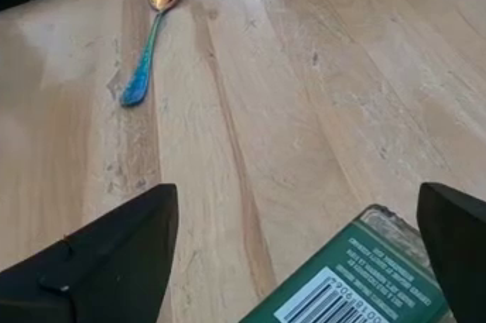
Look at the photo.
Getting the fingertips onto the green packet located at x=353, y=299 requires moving 2 centimeters to the right, 4 centimeters down and 2 centimeters forward.
